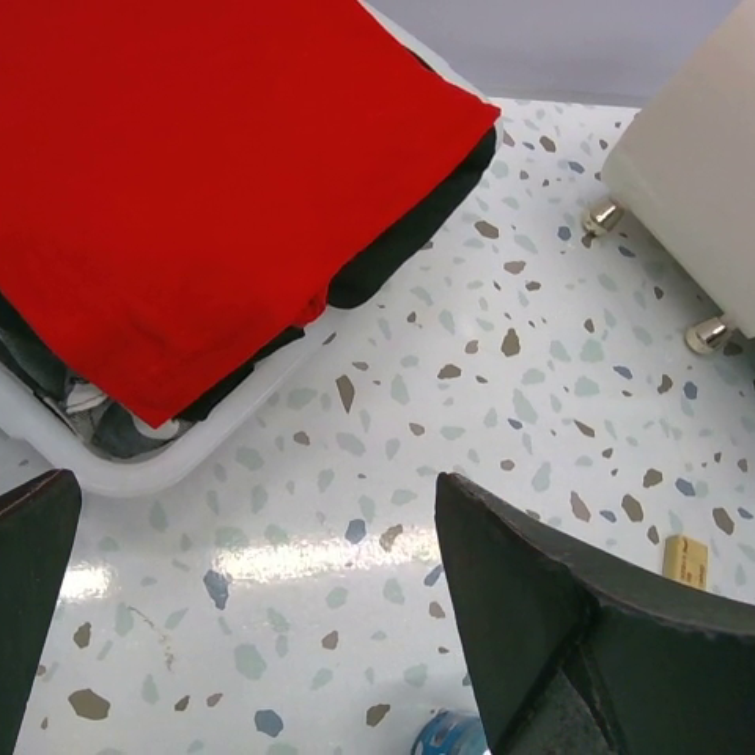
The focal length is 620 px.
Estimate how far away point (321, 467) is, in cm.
38.2
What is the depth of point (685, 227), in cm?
42.8
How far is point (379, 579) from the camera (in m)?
0.361
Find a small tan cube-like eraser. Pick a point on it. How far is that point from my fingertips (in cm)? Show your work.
Where the fingertips would meet: at (254, 483), depth ≈ 14.8 cm
Small tan cube-like eraser: at (685, 559), depth ≈ 39.0 cm
Forward = object depth - fingertip depth = 39.0 - 14.8 = 24.2 cm
Right of the fingertips ≈ 26.4 cm
Down from the fingertips ≈ 8.9 cm
Total distance = sqrt(forward^2 + right^2 + down^2) = sqrt(24.2^2 + 26.4^2 + 8.9^2) = 36.9 cm
